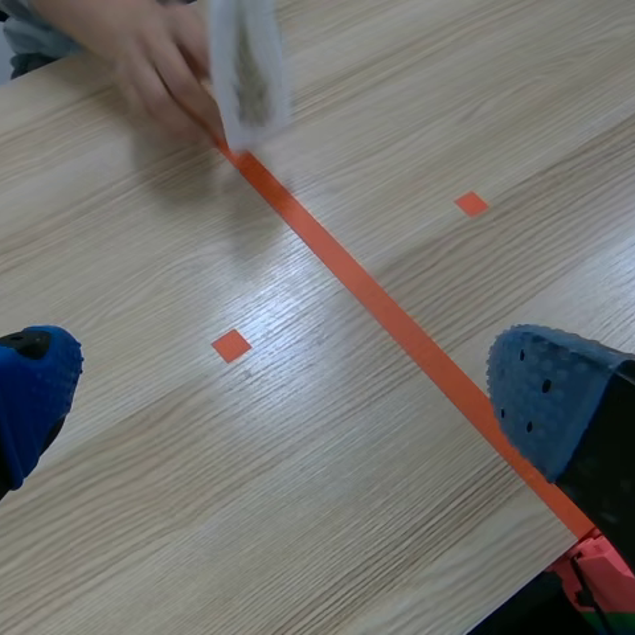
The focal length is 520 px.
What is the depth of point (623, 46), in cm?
46.2
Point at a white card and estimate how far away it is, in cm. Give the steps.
Location: (246, 56)
Edges: (212, 77), (283, 67)
Size in the image = √((283 − 212)² + (77 − 67)²) = 72 px
True size ≈ 4.8 cm
Depth = focal length × true size / size in the image = 520 × 4.8 / 72 = 34.7 cm
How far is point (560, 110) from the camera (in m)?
0.432
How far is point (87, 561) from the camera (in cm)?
29.5
